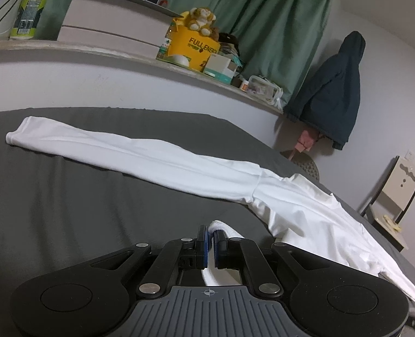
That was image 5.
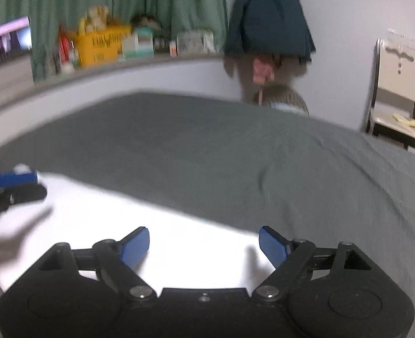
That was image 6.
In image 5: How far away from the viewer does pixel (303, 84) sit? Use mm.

about 1331 mm

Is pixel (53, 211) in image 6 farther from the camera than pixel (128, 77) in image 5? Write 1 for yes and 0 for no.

0

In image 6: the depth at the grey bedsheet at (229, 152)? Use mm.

about 377 mm

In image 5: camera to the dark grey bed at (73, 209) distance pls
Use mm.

about 186 mm

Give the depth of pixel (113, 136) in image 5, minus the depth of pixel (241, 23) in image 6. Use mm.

-846 mm

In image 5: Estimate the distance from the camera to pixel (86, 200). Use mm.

about 208 mm

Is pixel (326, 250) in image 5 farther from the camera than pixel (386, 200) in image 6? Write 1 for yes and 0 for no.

1

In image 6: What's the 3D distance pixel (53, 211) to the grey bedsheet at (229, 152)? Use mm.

about 298 mm

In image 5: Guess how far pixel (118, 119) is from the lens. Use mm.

about 443 mm

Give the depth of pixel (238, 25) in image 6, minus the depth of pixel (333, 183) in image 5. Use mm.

-453 mm

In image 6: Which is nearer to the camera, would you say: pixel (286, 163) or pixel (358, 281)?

pixel (358, 281)

